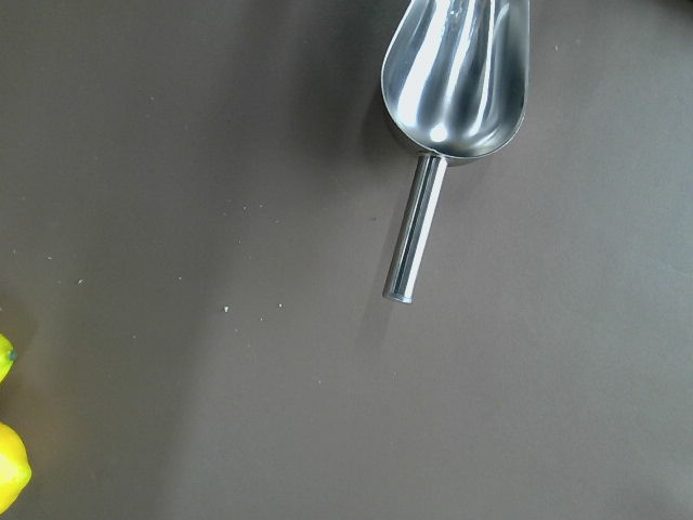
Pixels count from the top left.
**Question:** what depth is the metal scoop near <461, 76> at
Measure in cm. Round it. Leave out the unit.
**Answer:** 33

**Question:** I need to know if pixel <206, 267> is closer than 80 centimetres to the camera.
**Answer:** Yes.

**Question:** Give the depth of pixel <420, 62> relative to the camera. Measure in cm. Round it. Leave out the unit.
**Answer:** 33

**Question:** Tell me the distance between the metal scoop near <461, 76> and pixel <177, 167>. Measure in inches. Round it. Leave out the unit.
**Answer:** 8

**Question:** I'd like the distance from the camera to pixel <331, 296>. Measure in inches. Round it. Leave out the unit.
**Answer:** 14

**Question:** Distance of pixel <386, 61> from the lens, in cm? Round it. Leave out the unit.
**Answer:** 31

